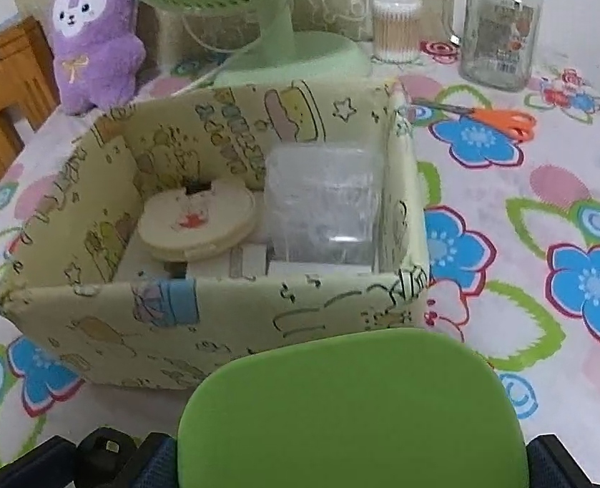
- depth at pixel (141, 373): 216 millimetres
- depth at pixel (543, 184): 308 millimetres
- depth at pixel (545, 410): 193 millimetres
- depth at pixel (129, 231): 291 millimetres
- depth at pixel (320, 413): 104 millimetres
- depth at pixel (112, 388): 241 millimetres
